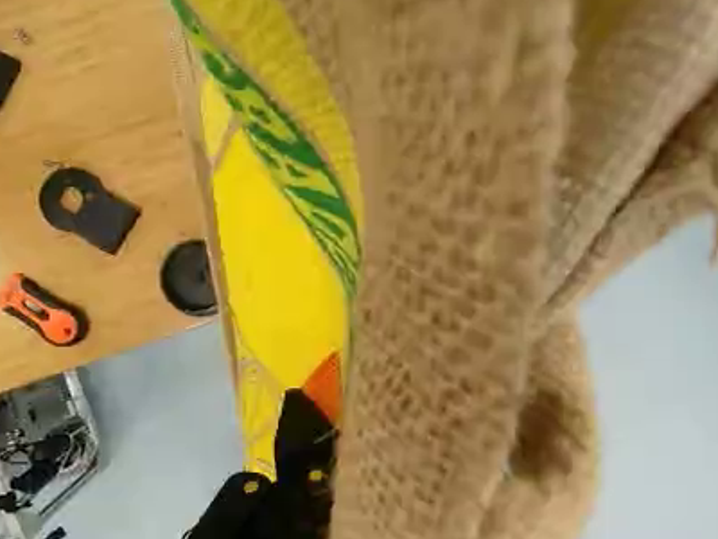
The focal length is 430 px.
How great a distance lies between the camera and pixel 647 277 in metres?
1.29

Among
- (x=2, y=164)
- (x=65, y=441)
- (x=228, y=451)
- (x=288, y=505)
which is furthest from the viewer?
(x=228, y=451)

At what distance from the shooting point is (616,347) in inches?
50.44

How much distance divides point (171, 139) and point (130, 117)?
0.05 m

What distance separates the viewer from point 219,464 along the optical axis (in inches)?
46.06

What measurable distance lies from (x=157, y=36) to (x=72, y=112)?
12.9 centimetres

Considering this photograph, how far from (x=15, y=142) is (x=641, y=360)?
1.53 metres

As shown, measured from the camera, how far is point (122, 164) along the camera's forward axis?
0.50 metres

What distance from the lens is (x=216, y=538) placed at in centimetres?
10.3

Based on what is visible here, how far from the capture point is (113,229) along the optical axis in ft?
1.59

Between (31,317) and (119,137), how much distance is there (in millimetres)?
229

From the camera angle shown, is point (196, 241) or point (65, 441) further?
point (65, 441)

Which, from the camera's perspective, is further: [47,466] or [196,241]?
[47,466]

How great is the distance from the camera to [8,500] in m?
0.76

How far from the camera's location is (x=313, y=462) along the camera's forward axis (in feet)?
0.40

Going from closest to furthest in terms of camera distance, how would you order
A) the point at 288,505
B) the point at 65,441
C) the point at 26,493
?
the point at 288,505
the point at 26,493
the point at 65,441

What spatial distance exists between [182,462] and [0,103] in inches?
39.55

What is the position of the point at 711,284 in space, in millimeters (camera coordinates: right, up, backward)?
(1055, -49, -1306)

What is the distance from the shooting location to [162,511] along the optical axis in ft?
3.78

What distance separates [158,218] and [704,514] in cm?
176.2

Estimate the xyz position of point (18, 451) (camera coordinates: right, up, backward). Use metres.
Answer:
(-0.711, -0.381, -0.842)

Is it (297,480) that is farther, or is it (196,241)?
(196,241)

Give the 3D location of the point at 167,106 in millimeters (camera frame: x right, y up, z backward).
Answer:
(-220, 186, -503)
